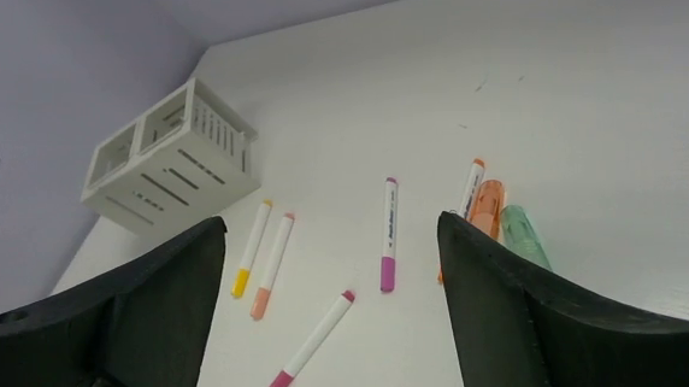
A person faces the camera. To push the yellow-ended pen at 251,247 toward the mint marker at 522,236, which way should they slide it, their left or right? Answer: left
Which thirds line could the mint marker at 522,236 reach without crossing the centre of the frame: right or left? Answer: right
Gripper yanks the yellow-ended pen at 251,247 sideways, camera view: which way does it go, right or left? Answer: right
Where would you grab the stubby orange marker at 488,209, its left or right side, to pull it out toward the nearest side edge of the image? Answer: right
If this photo were cropped to just its left half, would most of the stubby orange marker at 488,209 survive the crop? Answer: no
Suppose a check flags an error unless the peach-ended pen at 274,265 sits right of the gripper from the camera's view. Would the check pass? Answer: no
